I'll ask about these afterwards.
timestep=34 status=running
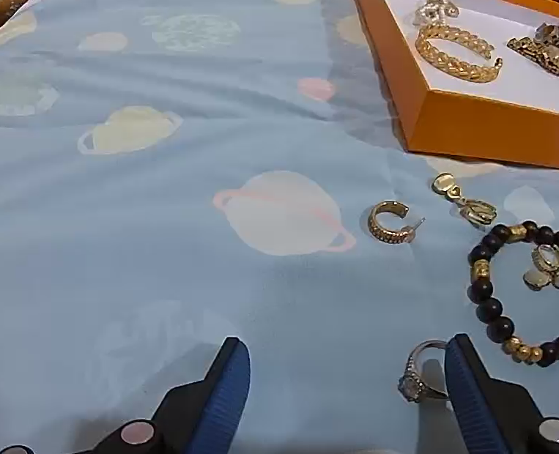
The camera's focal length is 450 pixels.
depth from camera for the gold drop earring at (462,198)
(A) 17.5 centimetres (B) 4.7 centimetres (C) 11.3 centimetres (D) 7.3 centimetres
(A) 17.5 centimetres
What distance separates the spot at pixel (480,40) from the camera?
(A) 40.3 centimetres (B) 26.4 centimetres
(B) 26.4 centimetres
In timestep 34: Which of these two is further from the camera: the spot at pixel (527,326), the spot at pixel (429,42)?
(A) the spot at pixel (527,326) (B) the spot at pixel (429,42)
(B) the spot at pixel (429,42)
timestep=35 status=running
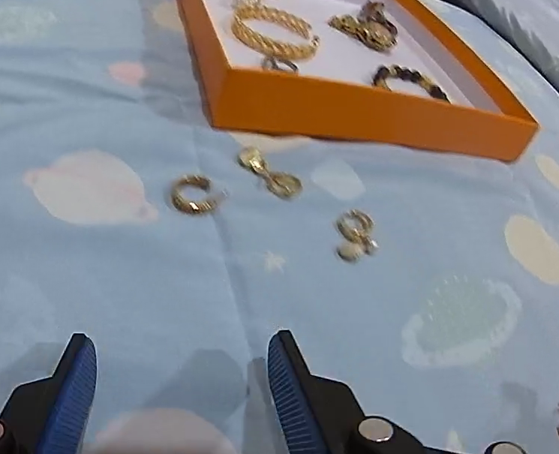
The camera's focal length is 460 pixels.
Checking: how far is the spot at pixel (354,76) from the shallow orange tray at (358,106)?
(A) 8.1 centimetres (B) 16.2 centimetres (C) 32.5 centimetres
(A) 8.1 centimetres
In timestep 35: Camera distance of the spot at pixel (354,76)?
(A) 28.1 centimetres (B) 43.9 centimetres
(A) 28.1 centimetres
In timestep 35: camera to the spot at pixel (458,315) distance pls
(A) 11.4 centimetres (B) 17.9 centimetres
(B) 17.9 centimetres
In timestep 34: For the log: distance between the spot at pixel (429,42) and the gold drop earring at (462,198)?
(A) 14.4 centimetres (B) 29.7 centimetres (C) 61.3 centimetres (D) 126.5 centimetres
(A) 14.4 centimetres
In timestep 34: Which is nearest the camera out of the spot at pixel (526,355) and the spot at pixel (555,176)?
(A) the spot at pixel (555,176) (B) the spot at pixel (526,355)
(B) the spot at pixel (526,355)
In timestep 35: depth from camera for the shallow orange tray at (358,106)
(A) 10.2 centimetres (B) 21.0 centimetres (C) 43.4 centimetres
(B) 21.0 centimetres
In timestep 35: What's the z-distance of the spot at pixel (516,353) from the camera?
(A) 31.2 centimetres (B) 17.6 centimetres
(B) 17.6 centimetres
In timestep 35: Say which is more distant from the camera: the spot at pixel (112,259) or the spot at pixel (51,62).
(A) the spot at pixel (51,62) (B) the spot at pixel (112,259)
(A) the spot at pixel (51,62)
